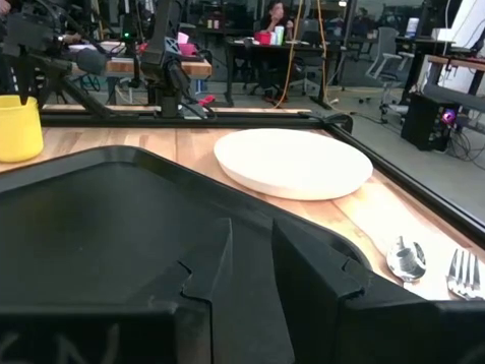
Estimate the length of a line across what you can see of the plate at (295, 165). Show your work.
Actual size ≈ 24.9 cm
Edge pixels: (215, 156), (371, 173)
Apparent size = √((371 - 215)² + (173 - 156)²) = 157 px
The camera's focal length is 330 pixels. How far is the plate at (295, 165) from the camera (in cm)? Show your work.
Distance from the camera = focal length · actual size / apparent size = 330 · 24.9 / 157 = 52.3 cm
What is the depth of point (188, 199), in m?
0.455
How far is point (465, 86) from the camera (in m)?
3.257
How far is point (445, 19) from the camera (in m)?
3.425
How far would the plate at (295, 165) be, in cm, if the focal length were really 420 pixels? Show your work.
Distance from the camera = focal length · actual size / apparent size = 420 · 24.9 / 157 = 66.6 cm
